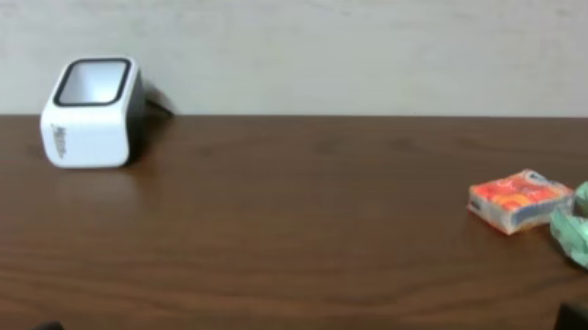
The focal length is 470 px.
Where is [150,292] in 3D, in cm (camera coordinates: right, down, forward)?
(-10.5, 9.4, 34.3)

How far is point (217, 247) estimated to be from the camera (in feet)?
1.27

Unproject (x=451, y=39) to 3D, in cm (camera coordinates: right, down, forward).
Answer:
(18.6, -14.7, 55.8)

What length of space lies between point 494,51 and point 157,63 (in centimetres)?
40.5

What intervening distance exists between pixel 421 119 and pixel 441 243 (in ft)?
0.84

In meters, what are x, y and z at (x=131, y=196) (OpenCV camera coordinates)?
(-0.157, 0.031, 0.458)

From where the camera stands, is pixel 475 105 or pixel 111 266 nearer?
pixel 111 266

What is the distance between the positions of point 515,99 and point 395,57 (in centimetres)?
16.6

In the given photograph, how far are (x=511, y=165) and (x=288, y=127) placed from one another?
10.23 inches

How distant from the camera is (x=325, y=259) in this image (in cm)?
37.2

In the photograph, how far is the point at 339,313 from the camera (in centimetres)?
32.2

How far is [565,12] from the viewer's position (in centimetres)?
54.1

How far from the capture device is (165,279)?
0.36 metres

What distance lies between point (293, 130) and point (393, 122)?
0.421ft

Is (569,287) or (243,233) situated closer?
(569,287)

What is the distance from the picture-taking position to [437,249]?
38.0 centimetres

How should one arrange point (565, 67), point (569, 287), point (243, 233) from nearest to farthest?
point (569, 287) → point (243, 233) → point (565, 67)

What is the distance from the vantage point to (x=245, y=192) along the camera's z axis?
460 mm

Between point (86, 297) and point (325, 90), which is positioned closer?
point (86, 297)

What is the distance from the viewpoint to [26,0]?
55.3 cm

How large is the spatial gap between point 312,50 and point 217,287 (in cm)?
32.3

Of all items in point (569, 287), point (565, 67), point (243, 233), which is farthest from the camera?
point (565, 67)

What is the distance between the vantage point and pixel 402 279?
35.0 centimetres
